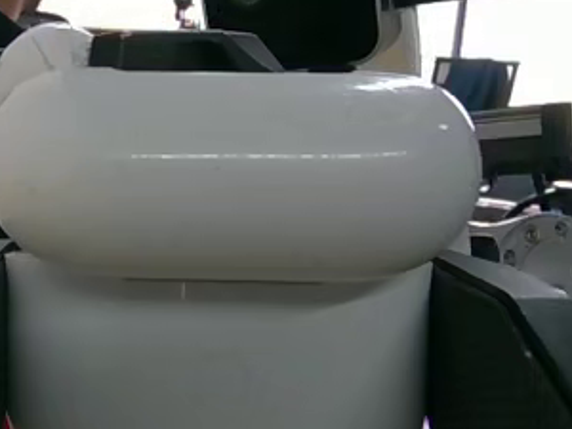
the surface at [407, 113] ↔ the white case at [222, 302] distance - 1.1 inches
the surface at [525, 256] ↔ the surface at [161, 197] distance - 6.7 inches
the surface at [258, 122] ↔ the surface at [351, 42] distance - 4.2 inches
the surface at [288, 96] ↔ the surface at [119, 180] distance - 0.8 inches
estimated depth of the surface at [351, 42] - 7.1 inches
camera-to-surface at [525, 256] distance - 8.9 inches
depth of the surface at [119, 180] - 3.0 inches
